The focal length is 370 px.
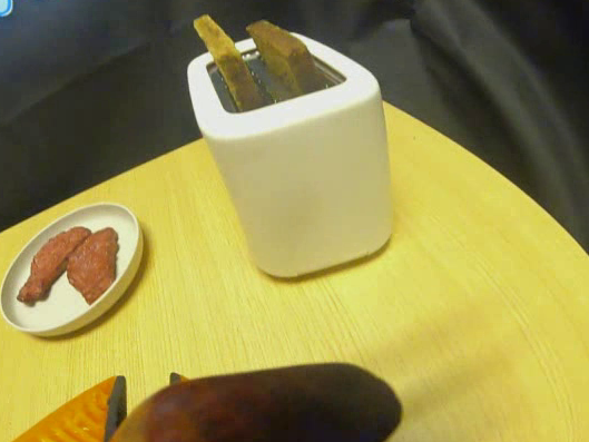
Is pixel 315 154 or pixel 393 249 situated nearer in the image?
pixel 315 154

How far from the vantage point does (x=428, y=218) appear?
318 millimetres

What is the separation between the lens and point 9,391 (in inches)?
9.30

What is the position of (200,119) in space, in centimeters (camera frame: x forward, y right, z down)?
(22.0, -5.7, -7.5)

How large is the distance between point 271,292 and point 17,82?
546mm

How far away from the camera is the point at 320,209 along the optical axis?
0.245m

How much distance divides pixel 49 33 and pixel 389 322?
0.629 m

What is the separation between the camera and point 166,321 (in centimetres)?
29.0

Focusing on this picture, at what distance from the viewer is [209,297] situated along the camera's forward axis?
0.996 ft

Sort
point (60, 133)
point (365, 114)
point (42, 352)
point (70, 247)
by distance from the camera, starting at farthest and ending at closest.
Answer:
point (60, 133)
point (70, 247)
point (42, 352)
point (365, 114)

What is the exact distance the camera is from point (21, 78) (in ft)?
1.366

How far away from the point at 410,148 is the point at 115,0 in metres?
0.502

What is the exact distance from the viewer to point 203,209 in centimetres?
40.1

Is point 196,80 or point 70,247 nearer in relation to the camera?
point 196,80

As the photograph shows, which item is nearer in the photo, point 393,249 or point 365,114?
point 365,114

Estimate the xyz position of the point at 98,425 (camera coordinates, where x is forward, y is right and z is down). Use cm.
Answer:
(8.7, -5.7, 7.8)

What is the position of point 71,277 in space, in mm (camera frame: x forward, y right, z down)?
(324, -234, 71)

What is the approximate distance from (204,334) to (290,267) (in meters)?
0.094

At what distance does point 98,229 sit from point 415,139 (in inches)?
16.04

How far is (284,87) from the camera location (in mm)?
232

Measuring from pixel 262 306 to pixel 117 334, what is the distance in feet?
0.456

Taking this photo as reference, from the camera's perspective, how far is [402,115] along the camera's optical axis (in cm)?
44.8

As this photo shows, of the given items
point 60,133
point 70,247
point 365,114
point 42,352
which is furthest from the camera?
point 60,133
